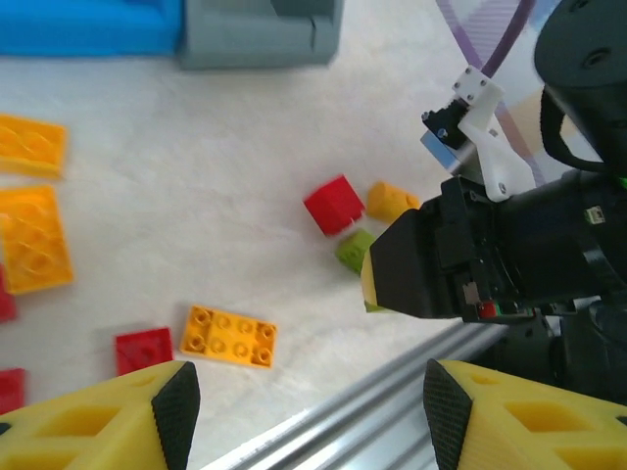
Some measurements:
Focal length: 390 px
**Along the approach axis, how far is the red brick ahead of the jaws?
[1] 48.5 cm
[2] 98.6 cm
[3] 200.1 cm
[4] 23.9 cm**
4

**Gripper pointing at the red brick with under 2.2 cm of offset from its axis?
[1] No
[2] Yes**
1

**Say how far the tool tip is from the orange plate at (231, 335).
[1] 9.3 cm
[2] 17.8 cm**
2

